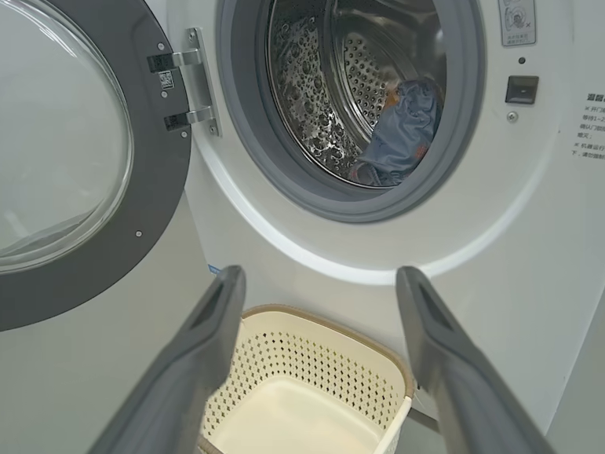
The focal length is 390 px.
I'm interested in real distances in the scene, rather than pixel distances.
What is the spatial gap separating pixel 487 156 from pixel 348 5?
0.45 metres

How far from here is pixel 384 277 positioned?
0.45m

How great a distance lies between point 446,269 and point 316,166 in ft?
0.75

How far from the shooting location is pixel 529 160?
31.8cm

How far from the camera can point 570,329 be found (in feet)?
1.12

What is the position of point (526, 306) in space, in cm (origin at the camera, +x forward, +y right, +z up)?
(35.8, 21.3, -7.5)

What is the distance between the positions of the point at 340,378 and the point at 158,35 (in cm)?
47.5

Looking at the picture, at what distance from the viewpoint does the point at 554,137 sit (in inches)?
11.62

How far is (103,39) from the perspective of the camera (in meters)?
0.41

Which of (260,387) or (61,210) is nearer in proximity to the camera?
(61,210)

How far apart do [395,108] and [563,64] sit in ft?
0.88

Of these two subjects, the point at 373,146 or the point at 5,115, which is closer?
the point at 5,115

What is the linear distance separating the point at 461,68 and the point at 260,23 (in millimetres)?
266

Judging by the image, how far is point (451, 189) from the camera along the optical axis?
1.227 ft

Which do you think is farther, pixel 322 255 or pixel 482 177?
pixel 322 255

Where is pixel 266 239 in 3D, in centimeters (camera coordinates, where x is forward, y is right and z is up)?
(53.0, -5.0, -1.8)

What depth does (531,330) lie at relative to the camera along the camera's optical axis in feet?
1.19

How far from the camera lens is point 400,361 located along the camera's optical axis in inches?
17.33

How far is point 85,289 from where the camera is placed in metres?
0.44

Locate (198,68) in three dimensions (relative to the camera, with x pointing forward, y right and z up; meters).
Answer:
(0.491, -0.126, 0.188)

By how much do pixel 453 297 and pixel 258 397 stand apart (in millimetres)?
342
